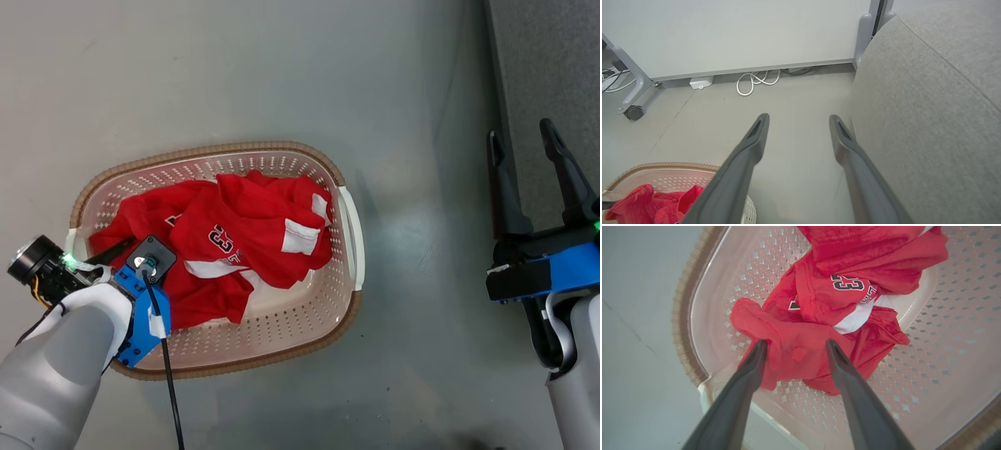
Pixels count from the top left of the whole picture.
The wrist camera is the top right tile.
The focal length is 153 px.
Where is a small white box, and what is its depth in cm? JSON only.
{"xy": [701, 82], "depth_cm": 70.6}
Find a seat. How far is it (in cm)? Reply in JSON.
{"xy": [923, 124], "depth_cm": 14.0}
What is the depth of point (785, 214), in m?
0.356
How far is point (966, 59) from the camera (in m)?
0.127
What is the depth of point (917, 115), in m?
0.148
